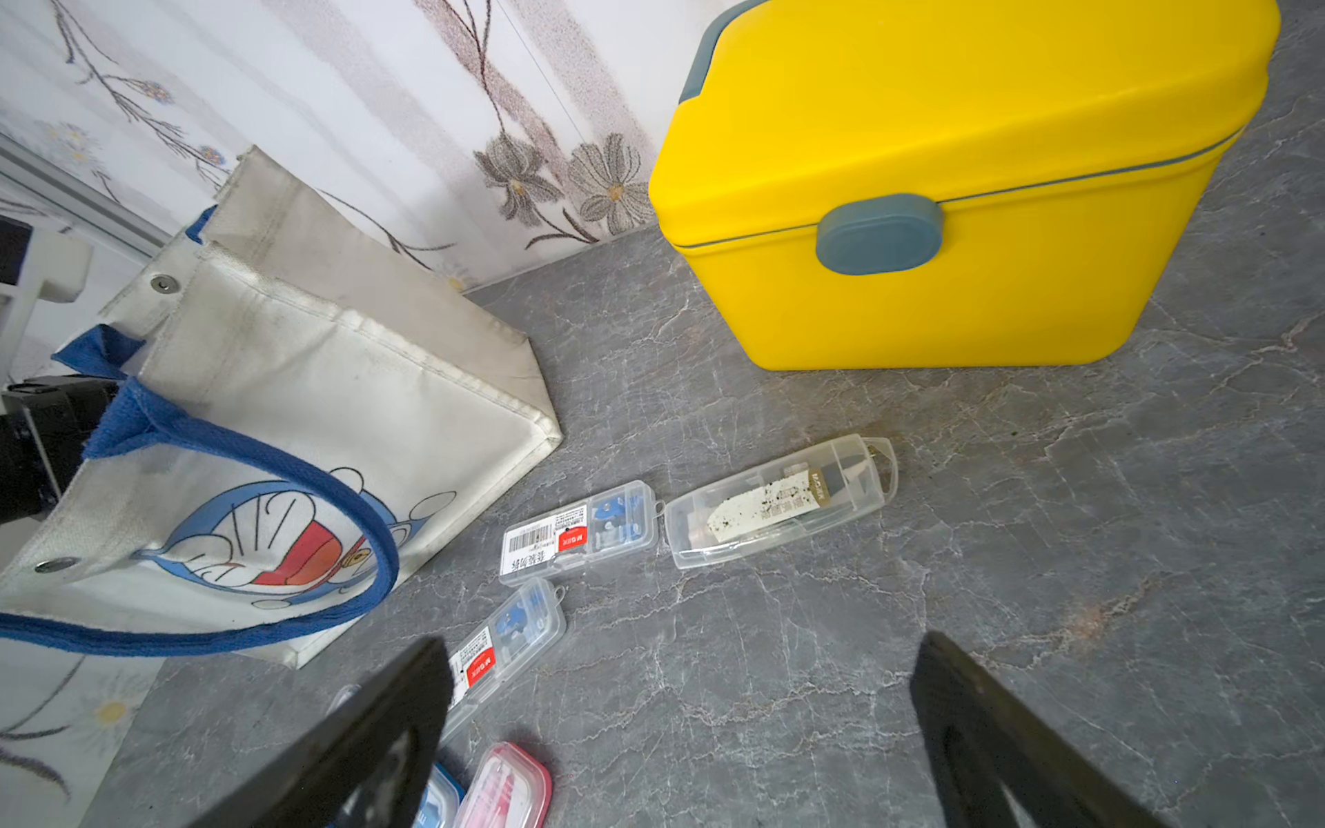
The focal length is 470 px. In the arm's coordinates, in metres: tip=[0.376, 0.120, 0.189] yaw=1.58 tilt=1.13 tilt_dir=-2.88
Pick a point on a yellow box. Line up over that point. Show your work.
Yellow box: pixel (931, 176)
Going straight down, the gripper lands at: (848, 716)
Gap right in the picture ~ 0.086 m
Gap up in the picture ~ 0.143 m
Picture right, in the arm's axes = (cos(yaw), sin(yaw)) = (cos(1.58), sin(1.58)) = (-0.009, 1.000)
Picture up, in the arm's axes = (-sin(yaw), cos(yaw)) = (-1.000, -0.009)
Move = gap right * picture right + gap up * picture up = 0.086 * (-0.009, 1.000) + 0.143 * (-1.000, -0.009) = (-0.144, 0.085) m
Goal = tip + move = (0.376, 0.120) + (-0.144, 0.085) = (0.232, 0.205) m
Distance to move = sqrt((-0.144)**2 + 0.085**2) = 0.167 m
Lined up to begin with (within 0.02 m)? 0.167 >= 0.02, so no
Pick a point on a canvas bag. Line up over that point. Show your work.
Canvas bag: pixel (328, 415)
Going straight down, the gripper lands at: (848, 716)
Gap right in the picture ~ -0.246 m
Gap up in the picture ~ 0.141 m
Picture right, in the arm's axes = (cos(yaw), sin(yaw)) = (cos(1.58), sin(1.58)) = (-0.009, 1.000)
Picture up, in the arm's axes = (-sin(yaw), cos(yaw)) = (-1.000, -0.009)
Move = gap right * picture right + gap up * picture up = -0.246 * (-0.009, 1.000) + 0.141 * (-1.000, -0.009) = (-0.139, -0.247) m
Goal = tip + move = (0.376, 0.120) + (-0.139, -0.247) = (0.237, -0.127) m
Distance to move = sqrt((-0.139)**2 + (-0.247)**2) = 0.283 m
Lined up to begin with (within 0.02 m)? 0.283 >= 0.02, so no
